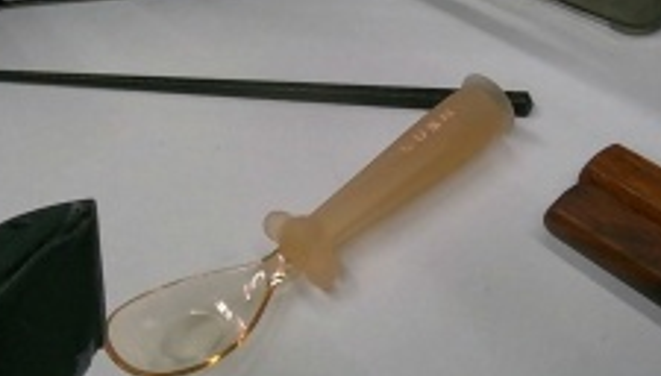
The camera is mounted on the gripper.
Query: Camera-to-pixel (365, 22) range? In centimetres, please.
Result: 25.1 cm
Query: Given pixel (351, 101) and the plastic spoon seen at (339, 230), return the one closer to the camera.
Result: the plastic spoon seen at (339, 230)
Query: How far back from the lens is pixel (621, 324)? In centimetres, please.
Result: 14.7 cm
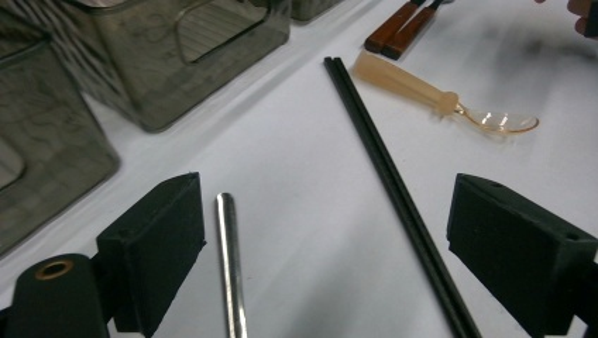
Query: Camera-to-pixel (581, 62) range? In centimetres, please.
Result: 27.7 cm
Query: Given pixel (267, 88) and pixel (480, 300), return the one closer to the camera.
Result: pixel (480, 300)
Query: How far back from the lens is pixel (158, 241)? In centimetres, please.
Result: 7.1 cm
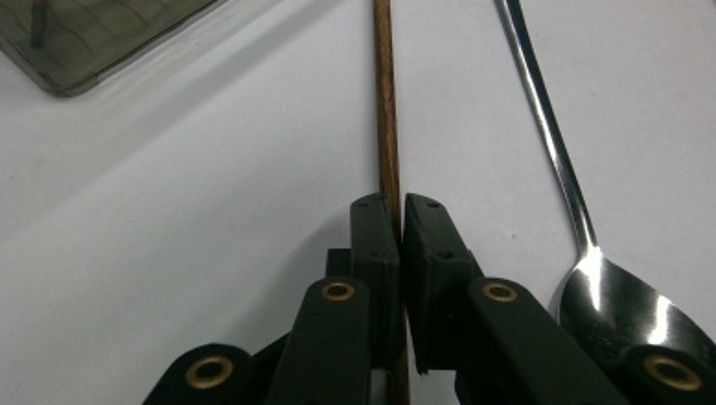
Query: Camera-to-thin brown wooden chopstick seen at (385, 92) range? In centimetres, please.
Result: 13.6 cm
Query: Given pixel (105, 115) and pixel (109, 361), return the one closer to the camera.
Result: pixel (109, 361)
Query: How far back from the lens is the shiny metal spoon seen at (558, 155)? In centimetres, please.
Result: 13.0 cm
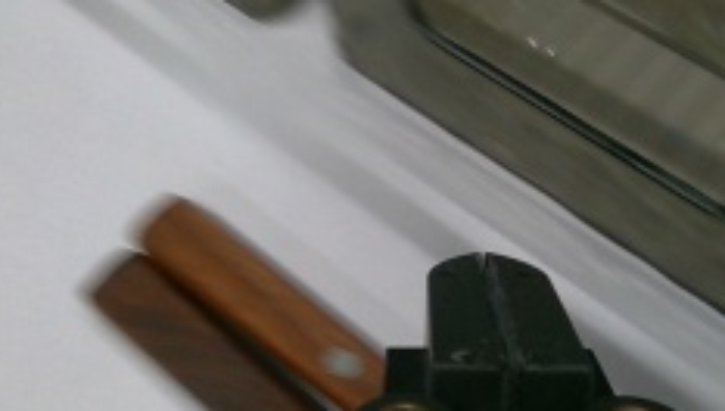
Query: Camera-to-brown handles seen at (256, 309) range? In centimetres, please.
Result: 14.5 cm
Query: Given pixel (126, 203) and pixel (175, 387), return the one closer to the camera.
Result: pixel (175, 387)
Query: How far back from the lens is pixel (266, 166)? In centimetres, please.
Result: 17.6 cm
